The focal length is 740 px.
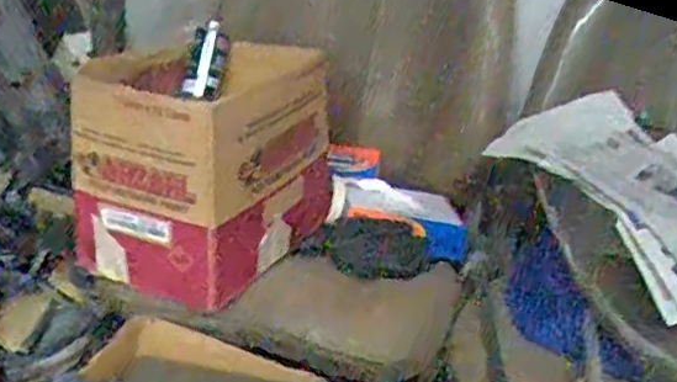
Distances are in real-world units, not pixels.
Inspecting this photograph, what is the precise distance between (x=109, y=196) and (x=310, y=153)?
360 millimetres

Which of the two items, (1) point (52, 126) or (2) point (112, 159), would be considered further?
(1) point (52, 126)

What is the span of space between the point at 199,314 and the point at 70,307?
0.666 ft

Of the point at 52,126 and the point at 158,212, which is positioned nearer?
the point at 158,212

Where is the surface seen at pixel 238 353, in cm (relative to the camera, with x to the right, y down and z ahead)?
(-13.0, 21.1, 95.7)

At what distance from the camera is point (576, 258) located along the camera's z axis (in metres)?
0.837

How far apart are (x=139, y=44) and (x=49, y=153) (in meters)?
0.277

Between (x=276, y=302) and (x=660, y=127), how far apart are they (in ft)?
2.028

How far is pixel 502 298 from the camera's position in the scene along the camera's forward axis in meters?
0.885

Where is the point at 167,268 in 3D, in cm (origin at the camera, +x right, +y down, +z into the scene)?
(-21.5, 9.7, 92.6)

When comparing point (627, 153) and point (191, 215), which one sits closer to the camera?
point (191, 215)

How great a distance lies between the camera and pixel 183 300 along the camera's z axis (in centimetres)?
94.9

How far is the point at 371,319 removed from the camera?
3.461 feet

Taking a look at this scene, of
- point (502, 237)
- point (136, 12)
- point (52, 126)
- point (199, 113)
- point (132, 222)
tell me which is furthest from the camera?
point (136, 12)

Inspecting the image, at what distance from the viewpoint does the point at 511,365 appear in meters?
0.887

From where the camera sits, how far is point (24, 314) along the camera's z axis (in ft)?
3.243

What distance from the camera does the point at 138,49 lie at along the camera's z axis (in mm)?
1335

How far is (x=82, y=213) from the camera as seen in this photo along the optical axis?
944mm

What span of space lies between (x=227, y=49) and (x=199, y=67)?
0.051 metres

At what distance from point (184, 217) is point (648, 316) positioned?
1.780 ft

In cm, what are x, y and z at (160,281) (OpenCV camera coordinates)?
(-22.7, 11.6, 94.3)

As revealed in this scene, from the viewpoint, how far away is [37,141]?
1159 millimetres

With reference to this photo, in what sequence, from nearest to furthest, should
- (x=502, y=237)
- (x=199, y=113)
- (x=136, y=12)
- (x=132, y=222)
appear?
(x=199, y=113), (x=132, y=222), (x=502, y=237), (x=136, y=12)
